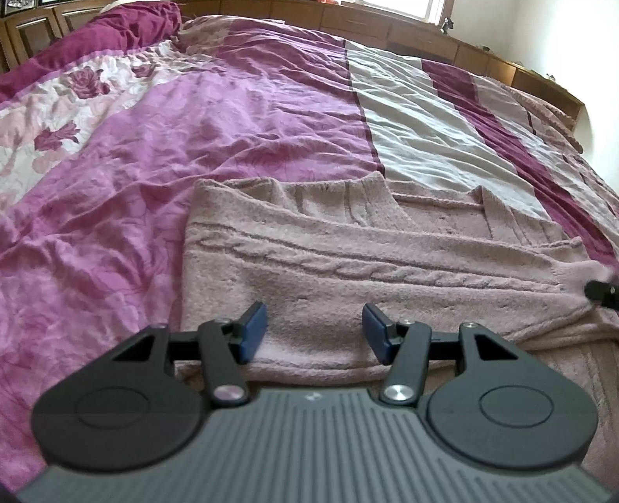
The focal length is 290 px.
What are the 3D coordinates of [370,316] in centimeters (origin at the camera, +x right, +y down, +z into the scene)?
(2.7, 2.9, 12.6)

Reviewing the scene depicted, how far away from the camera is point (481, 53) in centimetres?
170.1

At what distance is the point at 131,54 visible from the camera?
602 mm

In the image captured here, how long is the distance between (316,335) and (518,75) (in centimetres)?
258.4

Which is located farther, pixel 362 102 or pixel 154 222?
pixel 362 102

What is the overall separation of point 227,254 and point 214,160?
153 mm

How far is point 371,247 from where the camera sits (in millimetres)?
219

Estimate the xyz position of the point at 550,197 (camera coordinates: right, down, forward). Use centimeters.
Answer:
(43.7, -9.2, 38.5)

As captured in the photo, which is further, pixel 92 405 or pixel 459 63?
pixel 459 63

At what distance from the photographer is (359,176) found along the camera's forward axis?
0.315 meters

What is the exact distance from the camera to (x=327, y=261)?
7.87 inches

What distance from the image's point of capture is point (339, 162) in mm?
335

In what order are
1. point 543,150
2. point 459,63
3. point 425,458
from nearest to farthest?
point 425,458, point 543,150, point 459,63

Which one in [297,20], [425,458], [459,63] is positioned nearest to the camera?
[425,458]

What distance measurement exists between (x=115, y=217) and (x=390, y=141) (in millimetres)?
370

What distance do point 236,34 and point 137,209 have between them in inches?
35.89

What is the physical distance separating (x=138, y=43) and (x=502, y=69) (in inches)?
99.72

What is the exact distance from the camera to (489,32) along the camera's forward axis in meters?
1.864

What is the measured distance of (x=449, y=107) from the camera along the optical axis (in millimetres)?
623

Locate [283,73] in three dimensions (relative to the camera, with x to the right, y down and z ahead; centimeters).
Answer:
(-6.4, -42.8, 60.5)

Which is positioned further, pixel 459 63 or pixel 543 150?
pixel 459 63

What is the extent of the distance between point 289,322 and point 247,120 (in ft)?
1.091

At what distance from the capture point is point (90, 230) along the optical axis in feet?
0.659
